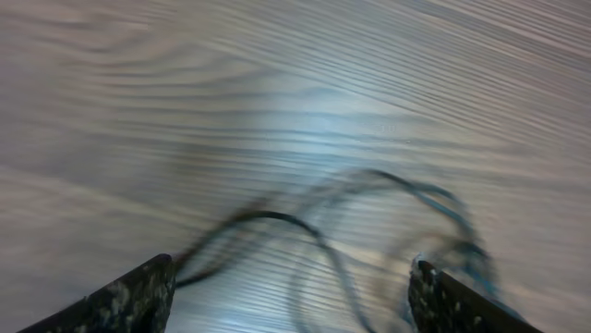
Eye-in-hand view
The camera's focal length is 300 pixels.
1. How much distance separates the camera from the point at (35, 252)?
about 217 mm
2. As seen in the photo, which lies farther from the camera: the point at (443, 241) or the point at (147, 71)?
the point at (443, 241)
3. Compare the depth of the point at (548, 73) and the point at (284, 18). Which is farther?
the point at (548, 73)
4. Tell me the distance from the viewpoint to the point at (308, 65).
about 236 mm
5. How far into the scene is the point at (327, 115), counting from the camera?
about 240 mm
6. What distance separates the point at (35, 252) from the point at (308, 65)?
about 246 mm
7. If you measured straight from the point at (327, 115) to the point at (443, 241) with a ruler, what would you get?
about 152 mm
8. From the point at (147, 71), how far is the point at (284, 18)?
about 111 mm
